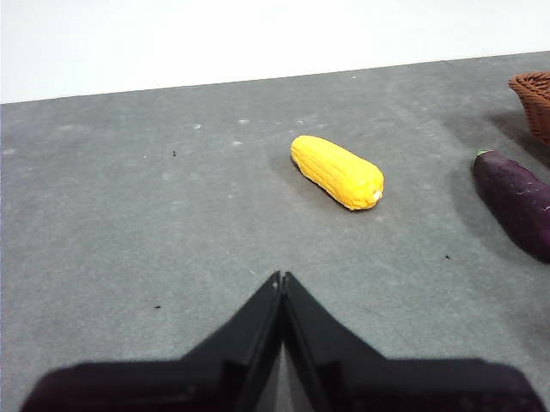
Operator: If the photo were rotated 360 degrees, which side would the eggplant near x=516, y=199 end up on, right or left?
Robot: right
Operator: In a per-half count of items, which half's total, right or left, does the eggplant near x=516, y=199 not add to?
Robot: left
